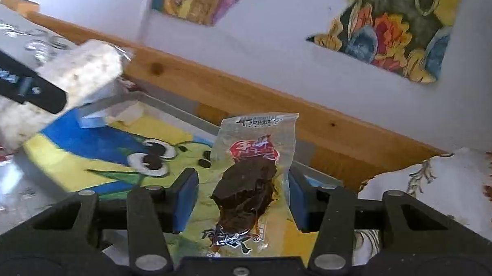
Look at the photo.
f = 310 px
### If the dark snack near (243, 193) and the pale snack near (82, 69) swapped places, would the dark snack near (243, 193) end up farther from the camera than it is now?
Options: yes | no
yes

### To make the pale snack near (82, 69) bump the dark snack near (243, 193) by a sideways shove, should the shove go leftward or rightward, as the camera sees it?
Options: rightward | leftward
rightward

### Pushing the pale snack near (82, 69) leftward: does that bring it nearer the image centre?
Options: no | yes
no

